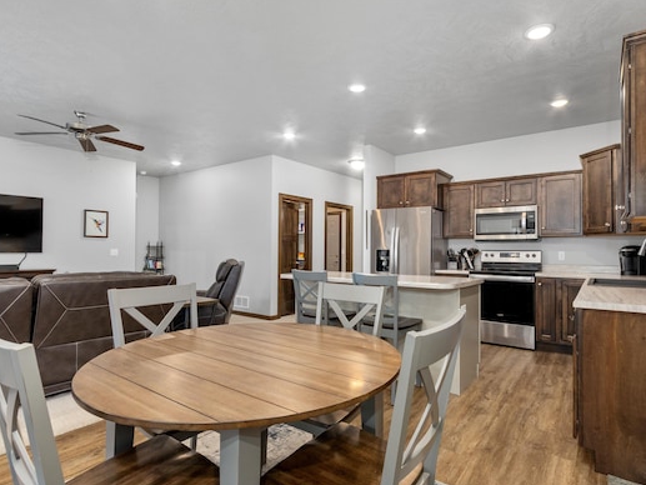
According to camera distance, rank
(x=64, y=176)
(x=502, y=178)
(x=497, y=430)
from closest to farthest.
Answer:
1. (x=497, y=430)
2. (x=502, y=178)
3. (x=64, y=176)

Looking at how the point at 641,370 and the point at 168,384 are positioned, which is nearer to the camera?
the point at 168,384

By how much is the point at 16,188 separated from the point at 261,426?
21.4ft

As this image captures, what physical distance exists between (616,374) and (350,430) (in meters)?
1.39

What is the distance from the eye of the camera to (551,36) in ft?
8.64

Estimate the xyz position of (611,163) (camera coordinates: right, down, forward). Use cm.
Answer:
(298, -82, 366)

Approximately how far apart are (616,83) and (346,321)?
3.44 m

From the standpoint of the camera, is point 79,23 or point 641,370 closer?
point 641,370

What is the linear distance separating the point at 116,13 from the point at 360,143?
3.42 metres

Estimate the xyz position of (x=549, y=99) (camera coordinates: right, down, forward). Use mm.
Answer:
(2344, -1480, 3707)

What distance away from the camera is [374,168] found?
18.3ft

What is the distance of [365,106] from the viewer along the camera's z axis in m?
4.05

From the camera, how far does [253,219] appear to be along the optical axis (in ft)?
21.0

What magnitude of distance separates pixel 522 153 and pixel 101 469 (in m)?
5.41

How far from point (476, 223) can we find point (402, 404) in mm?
4611

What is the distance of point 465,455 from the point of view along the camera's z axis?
212cm

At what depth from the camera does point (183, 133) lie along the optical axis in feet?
17.1

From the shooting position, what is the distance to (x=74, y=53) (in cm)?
313

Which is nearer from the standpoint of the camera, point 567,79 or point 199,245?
point 567,79

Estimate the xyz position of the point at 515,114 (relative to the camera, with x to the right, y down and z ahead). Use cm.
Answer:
(222, -147, 415)

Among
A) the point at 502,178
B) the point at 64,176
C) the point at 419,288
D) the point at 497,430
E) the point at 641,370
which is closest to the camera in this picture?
the point at 641,370

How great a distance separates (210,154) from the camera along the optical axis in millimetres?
6303

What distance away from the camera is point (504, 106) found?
12.9 ft
